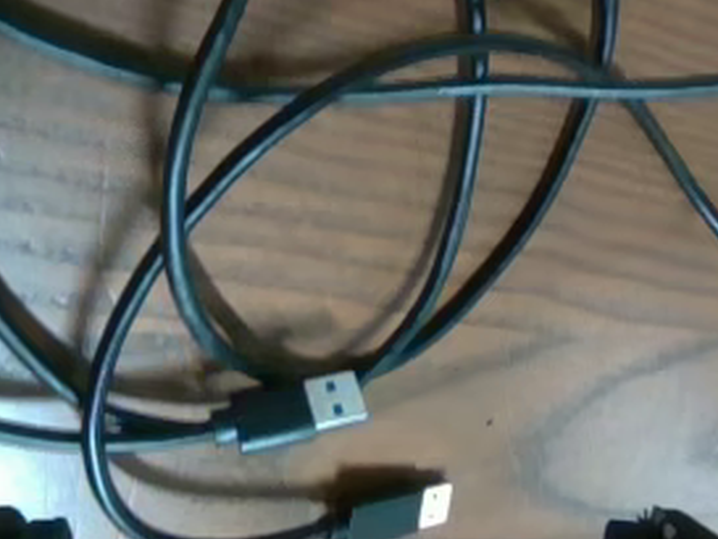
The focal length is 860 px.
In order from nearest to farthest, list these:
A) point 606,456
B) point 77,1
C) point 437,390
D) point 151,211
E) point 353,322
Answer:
point 77,1
point 151,211
point 353,322
point 437,390
point 606,456

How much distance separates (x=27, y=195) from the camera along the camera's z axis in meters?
0.16

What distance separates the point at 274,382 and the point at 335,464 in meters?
0.04

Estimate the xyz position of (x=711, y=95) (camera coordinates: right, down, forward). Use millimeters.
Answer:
(102, -50, 249)

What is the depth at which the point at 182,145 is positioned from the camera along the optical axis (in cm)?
16.3

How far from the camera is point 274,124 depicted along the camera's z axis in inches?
6.87

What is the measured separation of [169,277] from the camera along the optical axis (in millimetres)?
174

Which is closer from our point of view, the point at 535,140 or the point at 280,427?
the point at 280,427

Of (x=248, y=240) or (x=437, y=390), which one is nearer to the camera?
(x=248, y=240)

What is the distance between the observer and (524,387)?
0.844 ft

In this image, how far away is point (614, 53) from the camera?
225mm

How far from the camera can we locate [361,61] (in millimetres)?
183

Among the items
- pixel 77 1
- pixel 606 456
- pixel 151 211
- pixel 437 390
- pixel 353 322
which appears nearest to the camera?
pixel 77 1

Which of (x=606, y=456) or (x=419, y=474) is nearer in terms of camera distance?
(x=419, y=474)

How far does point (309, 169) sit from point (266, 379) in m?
0.05

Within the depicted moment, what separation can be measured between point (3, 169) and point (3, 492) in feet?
0.24

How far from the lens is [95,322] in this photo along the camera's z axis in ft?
0.58

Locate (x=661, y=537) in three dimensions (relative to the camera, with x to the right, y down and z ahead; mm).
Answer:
(32, 28, 90)

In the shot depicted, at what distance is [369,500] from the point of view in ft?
0.76

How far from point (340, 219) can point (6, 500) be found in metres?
0.10

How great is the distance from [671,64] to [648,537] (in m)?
0.18

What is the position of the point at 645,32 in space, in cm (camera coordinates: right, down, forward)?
(7.6, -6.3, 22.9)

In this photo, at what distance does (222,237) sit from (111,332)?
33 millimetres
